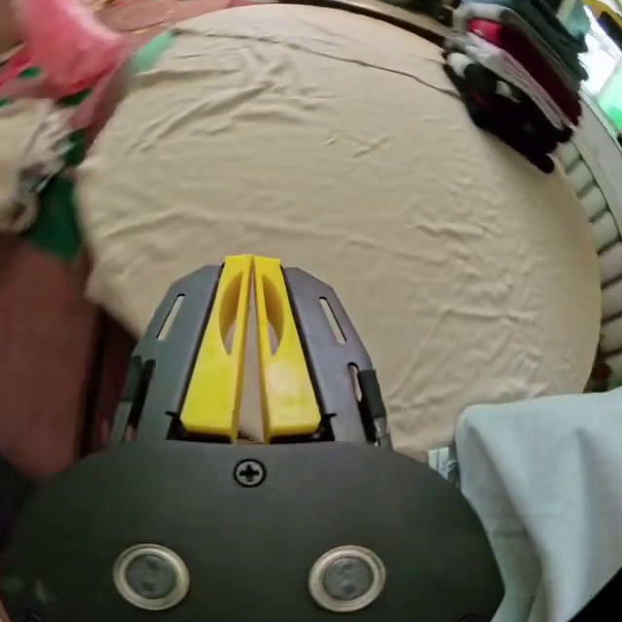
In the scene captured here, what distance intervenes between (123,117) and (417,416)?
68.0cm

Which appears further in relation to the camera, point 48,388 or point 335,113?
point 335,113

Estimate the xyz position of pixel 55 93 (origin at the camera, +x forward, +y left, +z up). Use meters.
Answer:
(0.394, 0.746, 0.634)

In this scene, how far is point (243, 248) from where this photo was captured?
337mm

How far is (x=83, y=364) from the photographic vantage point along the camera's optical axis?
333 millimetres

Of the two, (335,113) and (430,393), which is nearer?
(430,393)

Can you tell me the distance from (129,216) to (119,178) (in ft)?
0.263

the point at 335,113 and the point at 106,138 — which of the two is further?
the point at 335,113

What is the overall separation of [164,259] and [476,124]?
893 mm

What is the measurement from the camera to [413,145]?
1.612ft

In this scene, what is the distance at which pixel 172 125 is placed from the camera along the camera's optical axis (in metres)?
0.354

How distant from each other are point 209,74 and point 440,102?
63.2 cm

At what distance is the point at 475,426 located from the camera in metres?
0.352

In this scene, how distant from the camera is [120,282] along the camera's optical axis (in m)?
0.285

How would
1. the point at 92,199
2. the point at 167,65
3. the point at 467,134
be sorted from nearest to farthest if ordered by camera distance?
1. the point at 92,199
2. the point at 167,65
3. the point at 467,134

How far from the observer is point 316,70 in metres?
0.496

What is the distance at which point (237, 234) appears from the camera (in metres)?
0.340

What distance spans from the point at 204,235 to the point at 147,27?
3.728 ft

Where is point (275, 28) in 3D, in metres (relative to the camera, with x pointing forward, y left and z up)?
(0.532, 0.056, 0.834)

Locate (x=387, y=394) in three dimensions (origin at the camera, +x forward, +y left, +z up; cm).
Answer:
(34.0, -9.8, -10.6)

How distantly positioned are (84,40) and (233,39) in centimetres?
48.0

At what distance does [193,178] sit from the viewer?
342 mm

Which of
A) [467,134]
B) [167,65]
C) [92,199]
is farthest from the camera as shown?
[467,134]
